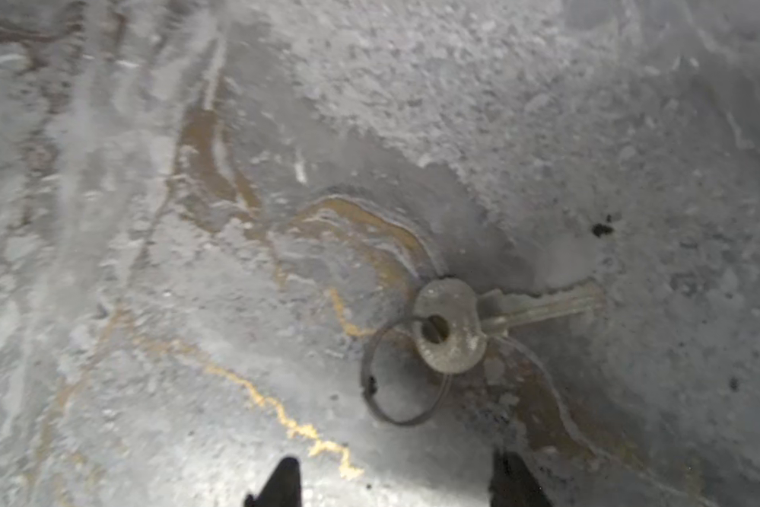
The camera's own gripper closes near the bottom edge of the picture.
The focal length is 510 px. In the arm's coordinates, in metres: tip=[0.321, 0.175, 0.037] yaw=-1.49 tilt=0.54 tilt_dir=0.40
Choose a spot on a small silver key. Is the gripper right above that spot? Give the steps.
Small silver key: at (458, 320)
Going straight down, the gripper lands at: (416, 424)
Error right in the picture ≈ 0.011 m
Error up in the picture ≈ 0.023 m
Picture right, in the arm's axes = (cos(yaw), sin(yaw)) = (cos(-1.49), sin(-1.49)) = (0.081, -0.997)
Picture up, in the arm's axes = (-sin(yaw), cos(yaw)) = (0.997, 0.081)
Move = error right × picture right + error up × picture up = 0.011 × (0.081, -0.997) + 0.023 × (0.997, 0.081) = (0.024, -0.009) m
Target = tip + move = (0.321, 0.175) + (0.024, -0.009) = (0.345, 0.166) m
Distance to move = √(0.024² + (-0.009)²) = 0.026 m
Lined up (within 0.02 m)? 0.026 ≥ 0.02, so no
